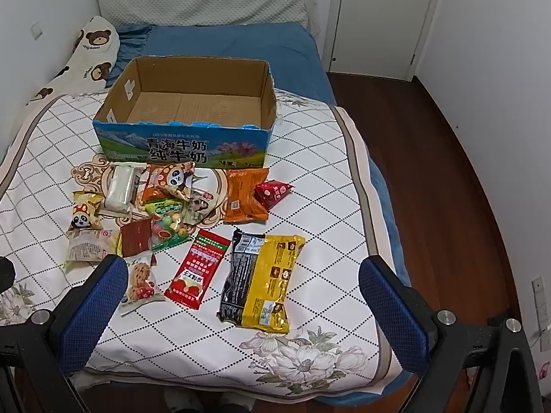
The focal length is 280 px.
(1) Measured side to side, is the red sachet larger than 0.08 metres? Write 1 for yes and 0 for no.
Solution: 0
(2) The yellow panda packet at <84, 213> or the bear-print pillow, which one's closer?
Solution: the yellow panda packet
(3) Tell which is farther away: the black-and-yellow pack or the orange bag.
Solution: the orange bag
